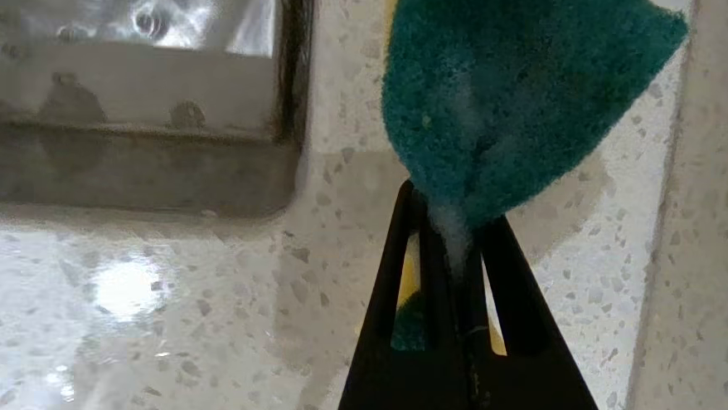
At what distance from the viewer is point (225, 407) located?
0.143 m

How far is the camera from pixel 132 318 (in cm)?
13.8

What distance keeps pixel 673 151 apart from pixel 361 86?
91 millimetres

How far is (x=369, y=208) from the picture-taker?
0.141 metres

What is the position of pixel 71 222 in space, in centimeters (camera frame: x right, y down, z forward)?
(-7.2, 0.4, 13.7)

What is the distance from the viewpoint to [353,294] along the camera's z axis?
143 millimetres

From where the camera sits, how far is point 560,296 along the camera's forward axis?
150mm

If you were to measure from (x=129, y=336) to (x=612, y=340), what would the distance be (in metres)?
0.132

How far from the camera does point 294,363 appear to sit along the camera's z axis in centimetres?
14.3

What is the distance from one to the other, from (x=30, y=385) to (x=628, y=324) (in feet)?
0.530

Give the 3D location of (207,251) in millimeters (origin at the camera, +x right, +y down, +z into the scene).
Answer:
(-39, 12, 139)

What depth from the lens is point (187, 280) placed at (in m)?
0.139

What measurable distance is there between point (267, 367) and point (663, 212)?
0.391 ft

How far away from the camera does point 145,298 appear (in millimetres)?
138

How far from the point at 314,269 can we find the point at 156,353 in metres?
0.045

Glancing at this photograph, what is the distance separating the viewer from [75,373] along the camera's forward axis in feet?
0.453

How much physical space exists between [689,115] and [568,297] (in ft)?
0.198

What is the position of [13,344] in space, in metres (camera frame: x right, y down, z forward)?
(-0.086, 0.034, 0.136)
